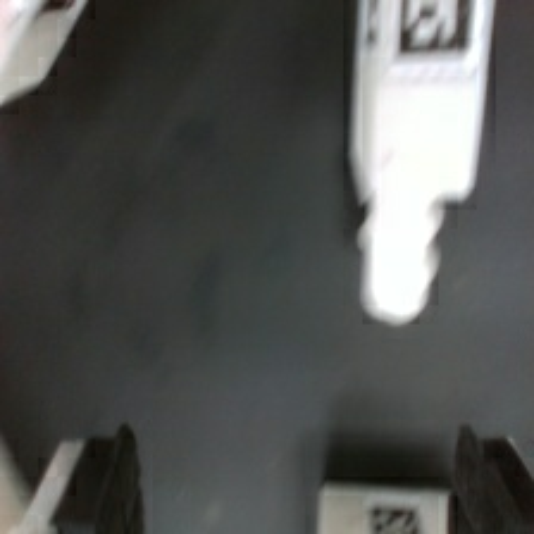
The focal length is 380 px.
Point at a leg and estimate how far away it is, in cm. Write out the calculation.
Location: (408, 144)
Edge pixels: (349, 155), (478, 164)
Size in the image = √((478 − 349)² + (164 − 155)²) = 129 px
Real size ≈ 4.5 cm
Distance from the camera = focal length × real size ÷ size in the image = 380 × 4.5 ÷ 129 = 13.3 cm
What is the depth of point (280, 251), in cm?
15.0
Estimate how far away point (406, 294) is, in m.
0.149
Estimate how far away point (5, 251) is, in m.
0.156
